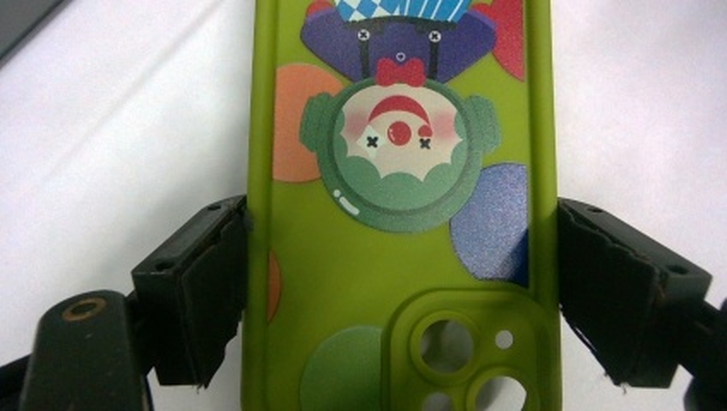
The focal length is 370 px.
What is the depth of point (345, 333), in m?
0.081
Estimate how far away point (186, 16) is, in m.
0.130
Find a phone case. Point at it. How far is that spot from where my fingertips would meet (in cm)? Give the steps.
Where the fingertips would meet: at (395, 230), depth ≈ 11.4 cm
Phone case: at (402, 317), depth ≈ 8.1 cm
Ahead = object depth - fingertip depth = 8.1 - 11.4 = -3.3 cm
Right of the fingertips ≈ -0.1 cm
Down from the fingertips ≈ 1.7 cm
Total distance = sqrt(ahead^2 + right^2 + down^2) = sqrt((-3.3)^2 + (-0.1)^2 + 1.7^2) = 3.7 cm
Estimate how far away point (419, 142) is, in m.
0.085
